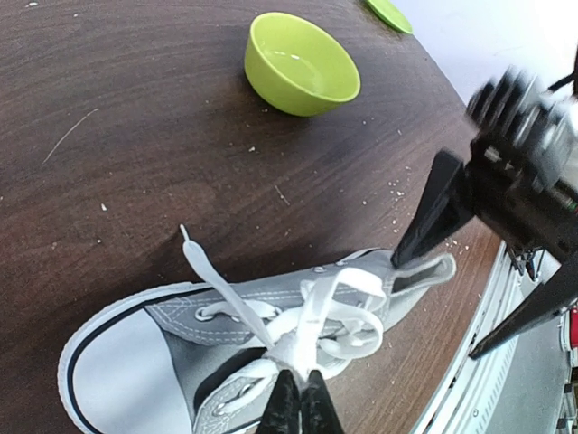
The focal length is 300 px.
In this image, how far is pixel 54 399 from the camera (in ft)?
0.361

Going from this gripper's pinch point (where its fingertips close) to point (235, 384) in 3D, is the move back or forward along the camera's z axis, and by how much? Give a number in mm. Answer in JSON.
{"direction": "forward", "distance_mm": 29}

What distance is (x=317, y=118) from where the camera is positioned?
289 millimetres

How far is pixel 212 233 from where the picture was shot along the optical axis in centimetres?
19.5

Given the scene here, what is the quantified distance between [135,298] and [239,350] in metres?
0.057

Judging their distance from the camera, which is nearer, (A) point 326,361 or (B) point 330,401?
(B) point 330,401

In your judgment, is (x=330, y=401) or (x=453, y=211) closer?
(x=330, y=401)

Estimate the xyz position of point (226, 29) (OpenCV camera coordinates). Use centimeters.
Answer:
(-7.4, -20.7, 26.9)

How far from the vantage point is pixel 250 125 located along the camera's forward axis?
242 millimetres

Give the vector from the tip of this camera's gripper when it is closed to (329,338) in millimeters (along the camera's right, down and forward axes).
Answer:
(14, 0, 43)

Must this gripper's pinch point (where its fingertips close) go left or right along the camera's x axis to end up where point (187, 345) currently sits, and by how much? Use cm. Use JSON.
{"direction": "left", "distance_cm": 4.8}

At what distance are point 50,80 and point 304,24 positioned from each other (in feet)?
0.767

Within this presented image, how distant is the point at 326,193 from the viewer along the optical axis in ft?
0.856

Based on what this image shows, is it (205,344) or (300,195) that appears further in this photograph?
(300,195)

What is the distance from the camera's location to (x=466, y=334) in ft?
1.017

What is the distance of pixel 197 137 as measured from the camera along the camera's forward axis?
211 mm

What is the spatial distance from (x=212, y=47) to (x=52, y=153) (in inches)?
6.98

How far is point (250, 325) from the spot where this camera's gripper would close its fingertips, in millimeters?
42

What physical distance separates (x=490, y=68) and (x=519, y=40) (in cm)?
10.6

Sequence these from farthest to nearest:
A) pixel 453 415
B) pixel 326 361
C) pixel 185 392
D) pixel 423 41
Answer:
pixel 423 41
pixel 453 415
pixel 326 361
pixel 185 392

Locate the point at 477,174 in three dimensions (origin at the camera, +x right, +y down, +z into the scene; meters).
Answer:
(0.117, -0.033, 0.171)

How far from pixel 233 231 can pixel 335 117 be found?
176 millimetres

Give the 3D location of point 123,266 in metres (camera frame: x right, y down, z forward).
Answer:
(-0.101, 0.023, 0.157)

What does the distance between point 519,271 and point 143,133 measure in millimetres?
603

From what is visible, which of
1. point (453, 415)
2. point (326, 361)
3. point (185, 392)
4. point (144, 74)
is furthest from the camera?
point (453, 415)

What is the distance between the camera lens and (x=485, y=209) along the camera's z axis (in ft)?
0.592

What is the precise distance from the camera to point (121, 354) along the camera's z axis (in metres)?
0.107
